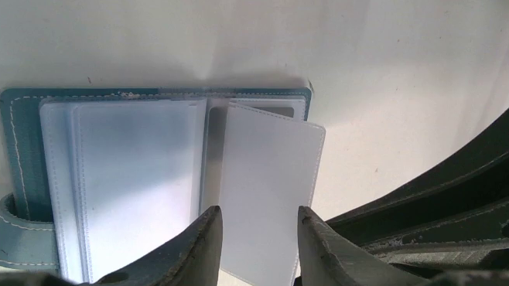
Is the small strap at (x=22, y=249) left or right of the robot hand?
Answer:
Left
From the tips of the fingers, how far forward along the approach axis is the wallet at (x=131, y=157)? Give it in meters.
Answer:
~0.017 meters
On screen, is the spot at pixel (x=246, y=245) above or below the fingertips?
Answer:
Below
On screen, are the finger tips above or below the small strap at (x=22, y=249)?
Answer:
Above
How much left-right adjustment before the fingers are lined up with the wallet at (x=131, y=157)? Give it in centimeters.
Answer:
5.6 centimeters left
